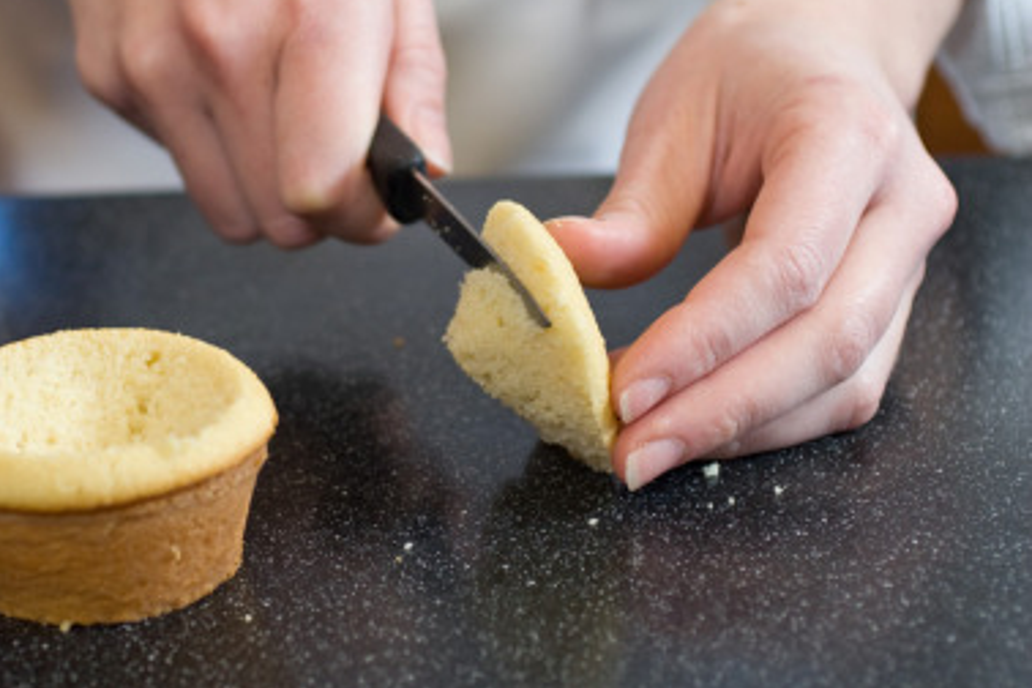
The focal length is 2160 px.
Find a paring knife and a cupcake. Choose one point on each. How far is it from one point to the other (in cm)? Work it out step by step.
Paring knife: pixel (432, 206), depth ≈ 47.0 cm
Cupcake: pixel (94, 470), depth ≈ 39.7 cm
Offset in the image plane ≈ 8.2 cm
Depth offset = 47.0 − 39.7 = 7.3 cm
Straight-line distance = √(offset in the image plane² + depth offset²) = √(8.2² + 7.3²) = 11.0 cm
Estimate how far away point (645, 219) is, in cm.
47.2
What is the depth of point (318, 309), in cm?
53.3
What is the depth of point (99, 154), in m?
0.697
